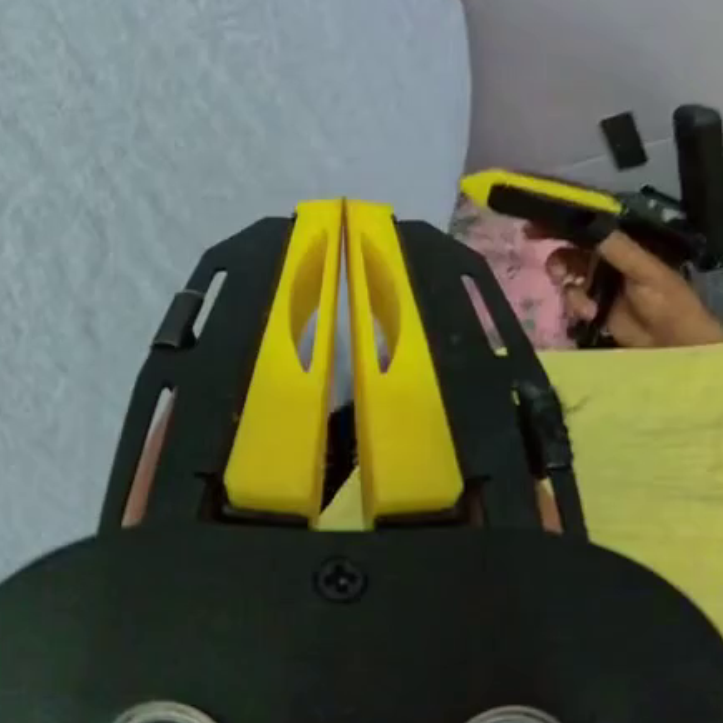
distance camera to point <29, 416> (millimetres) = 281
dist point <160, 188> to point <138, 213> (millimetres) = 30
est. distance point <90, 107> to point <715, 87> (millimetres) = 1365
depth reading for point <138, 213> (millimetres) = 335
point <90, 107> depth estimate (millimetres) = 292
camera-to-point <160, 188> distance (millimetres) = 347
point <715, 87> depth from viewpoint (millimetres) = 865
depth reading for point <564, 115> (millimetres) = 1121
